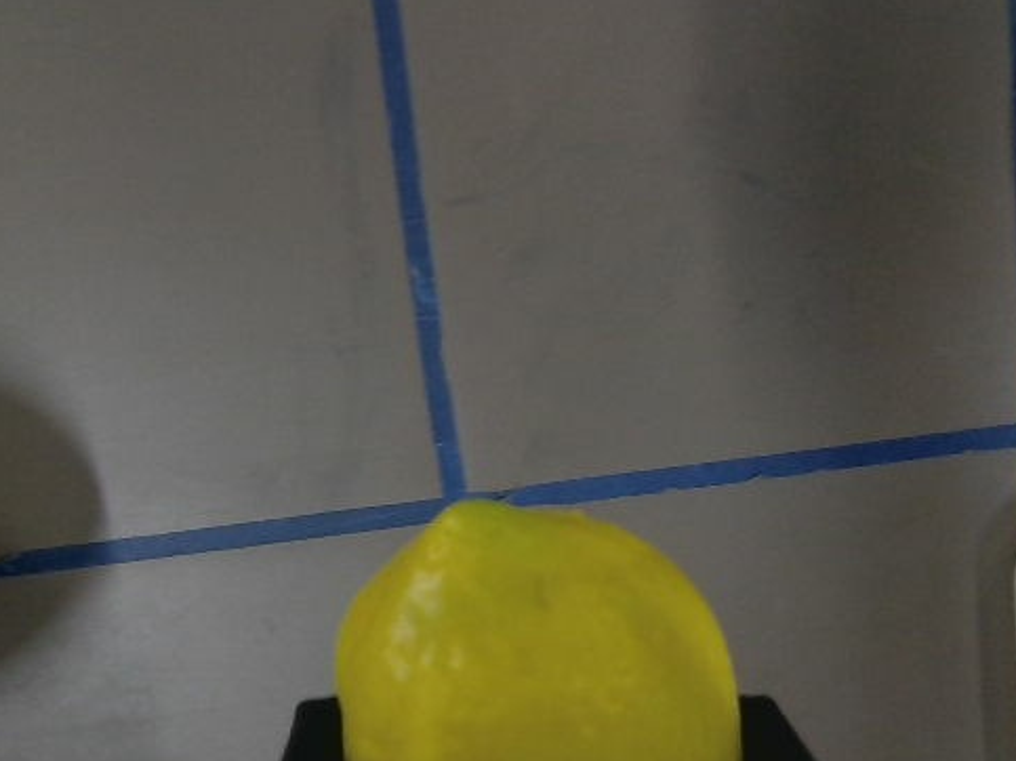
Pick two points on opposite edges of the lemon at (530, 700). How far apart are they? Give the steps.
Physical size ~ 5.6 cm
Endpoints: (339, 700), (737, 700)
Size in the image = 737 - 339 = 398 px
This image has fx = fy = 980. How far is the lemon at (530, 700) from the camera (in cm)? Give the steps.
Depth = focal length * physical size / size in the image = 980 * 5.6 / 398 = 13.8 cm
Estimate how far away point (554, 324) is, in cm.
38.0
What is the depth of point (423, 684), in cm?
12.9
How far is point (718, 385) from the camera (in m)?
0.387
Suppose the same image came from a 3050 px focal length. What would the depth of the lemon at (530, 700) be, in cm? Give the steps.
Depth = focal length * physical size / size in the image = 3050 * 5.6 / 398 = 42.9 cm
